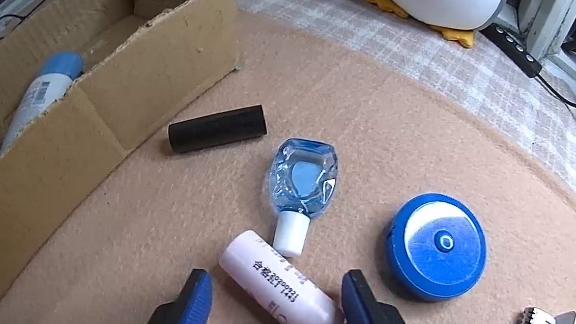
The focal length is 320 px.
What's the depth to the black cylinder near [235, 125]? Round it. Roughly 16 cm from the viewpoint.
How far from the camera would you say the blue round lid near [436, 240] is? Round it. The blue round lid near [436, 240] sits about 12 cm away.
